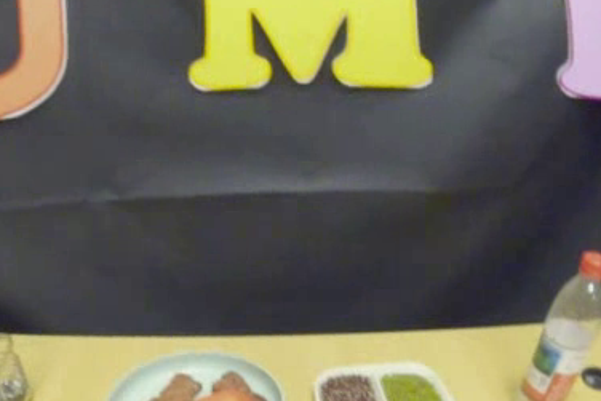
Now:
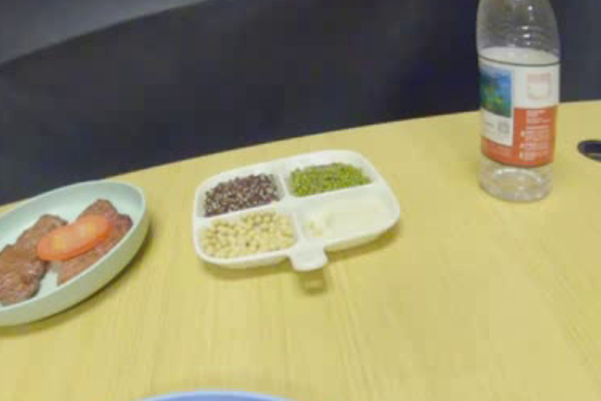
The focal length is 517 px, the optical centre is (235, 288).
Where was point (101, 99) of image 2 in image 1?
[215, 256]
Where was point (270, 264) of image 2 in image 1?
out of view
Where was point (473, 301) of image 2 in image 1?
out of view
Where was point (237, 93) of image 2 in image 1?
[329, 273]
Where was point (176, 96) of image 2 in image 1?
[280, 267]
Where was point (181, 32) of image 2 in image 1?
[300, 214]
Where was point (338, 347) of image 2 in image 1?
out of view
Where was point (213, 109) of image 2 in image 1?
[306, 282]
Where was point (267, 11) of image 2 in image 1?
[374, 210]
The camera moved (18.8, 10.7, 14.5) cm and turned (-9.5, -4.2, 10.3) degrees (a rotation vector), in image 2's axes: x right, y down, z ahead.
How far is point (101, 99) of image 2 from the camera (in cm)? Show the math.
Same point in image 1: (215, 256)
Lens distortion: too large to triangulate
Estimated depth ≈ 64.3 cm
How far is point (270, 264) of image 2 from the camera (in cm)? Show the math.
Same point in image 1: out of view, so can't triangulate
Estimated depth ≈ 37.7 cm
